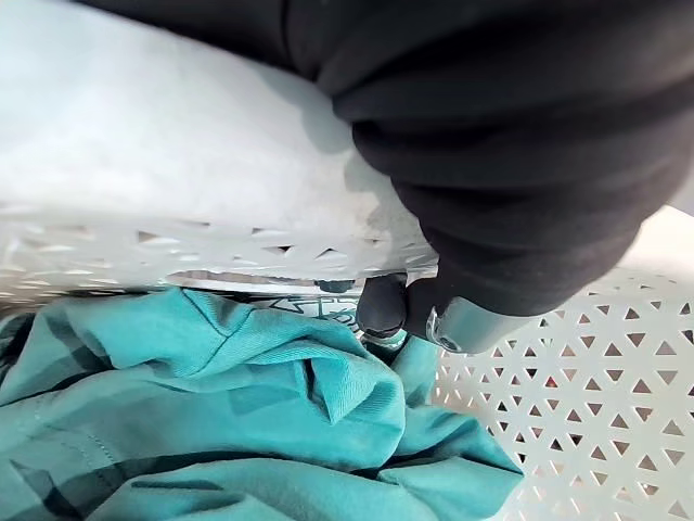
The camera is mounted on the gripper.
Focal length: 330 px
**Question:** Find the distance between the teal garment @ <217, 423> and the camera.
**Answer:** It's about 14 cm away.

